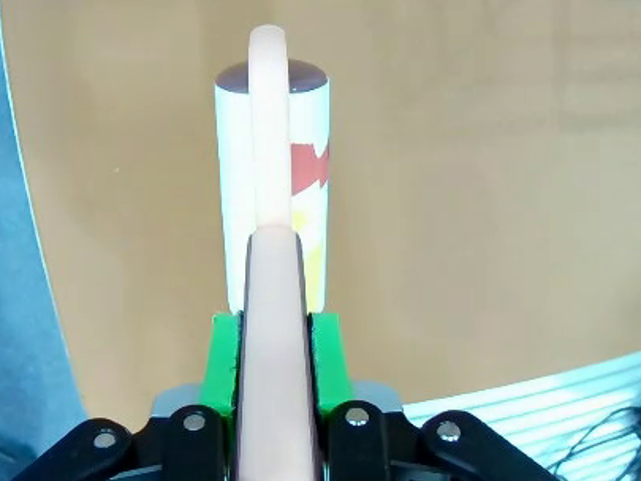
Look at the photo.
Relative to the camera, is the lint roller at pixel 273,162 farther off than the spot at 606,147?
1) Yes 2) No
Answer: 2) No
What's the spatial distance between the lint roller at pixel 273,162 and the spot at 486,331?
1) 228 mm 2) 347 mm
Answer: 2) 347 mm
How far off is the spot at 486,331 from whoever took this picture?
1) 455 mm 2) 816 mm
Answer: 1) 455 mm
